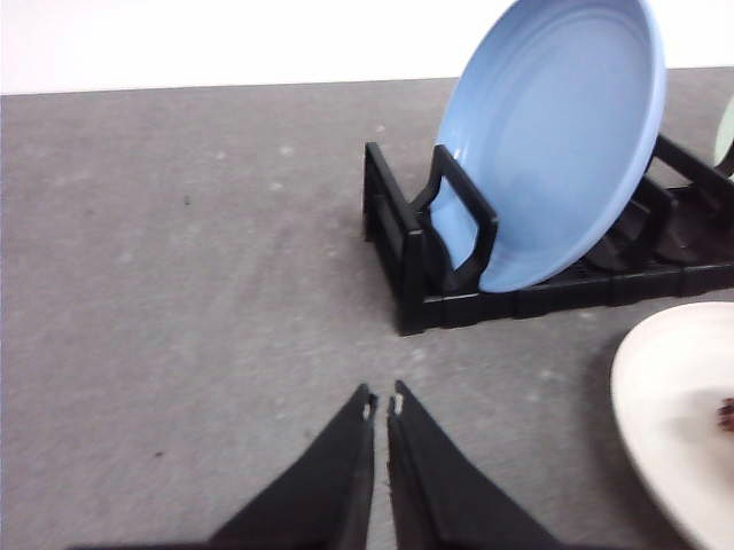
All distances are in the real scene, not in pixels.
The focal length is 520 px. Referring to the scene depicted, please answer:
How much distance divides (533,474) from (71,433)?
23.5 centimetres

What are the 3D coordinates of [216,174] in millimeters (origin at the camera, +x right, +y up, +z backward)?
(-156, 94, -490)

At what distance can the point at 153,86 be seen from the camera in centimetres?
65.6

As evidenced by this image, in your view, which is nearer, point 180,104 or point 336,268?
point 336,268

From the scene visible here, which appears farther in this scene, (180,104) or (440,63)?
(440,63)

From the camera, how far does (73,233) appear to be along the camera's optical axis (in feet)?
1.333

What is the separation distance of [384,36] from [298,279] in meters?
0.444

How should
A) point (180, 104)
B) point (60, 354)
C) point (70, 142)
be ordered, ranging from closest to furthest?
point (60, 354), point (70, 142), point (180, 104)

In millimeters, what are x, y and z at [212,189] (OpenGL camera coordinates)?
(-152, 76, -468)

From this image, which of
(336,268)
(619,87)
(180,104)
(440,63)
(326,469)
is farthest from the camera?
(440,63)

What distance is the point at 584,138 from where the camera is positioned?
1.014 feet

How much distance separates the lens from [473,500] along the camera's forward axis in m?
0.078

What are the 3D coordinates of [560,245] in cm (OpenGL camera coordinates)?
(10.1, 1.6, -29.5)

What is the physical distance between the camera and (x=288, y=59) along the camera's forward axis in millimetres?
671

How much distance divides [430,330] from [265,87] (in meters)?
0.476

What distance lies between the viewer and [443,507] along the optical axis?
0.248 feet

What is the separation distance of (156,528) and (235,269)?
7.38 inches

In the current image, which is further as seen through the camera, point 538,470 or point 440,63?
point 440,63

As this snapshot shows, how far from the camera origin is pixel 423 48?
27.63 inches

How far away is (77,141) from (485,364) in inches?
18.51

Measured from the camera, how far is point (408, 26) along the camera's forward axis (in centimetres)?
68.0

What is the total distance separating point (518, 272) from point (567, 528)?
14.5 centimetres

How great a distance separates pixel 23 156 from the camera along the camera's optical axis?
1.647ft
